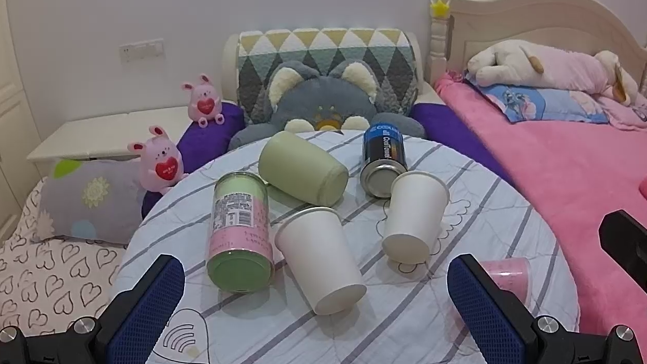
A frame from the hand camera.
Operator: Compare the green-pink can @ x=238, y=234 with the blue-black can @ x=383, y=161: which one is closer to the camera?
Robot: the green-pink can
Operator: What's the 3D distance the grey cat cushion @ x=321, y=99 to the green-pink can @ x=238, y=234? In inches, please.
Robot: ~29.5 inches
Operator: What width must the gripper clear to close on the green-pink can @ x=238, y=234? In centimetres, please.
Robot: ~6.0 centimetres
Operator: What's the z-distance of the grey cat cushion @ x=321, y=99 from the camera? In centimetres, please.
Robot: ~97.6 centimetres
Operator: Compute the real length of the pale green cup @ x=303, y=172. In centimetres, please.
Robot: ~11.8 centimetres
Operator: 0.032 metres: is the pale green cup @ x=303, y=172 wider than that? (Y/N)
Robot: Y
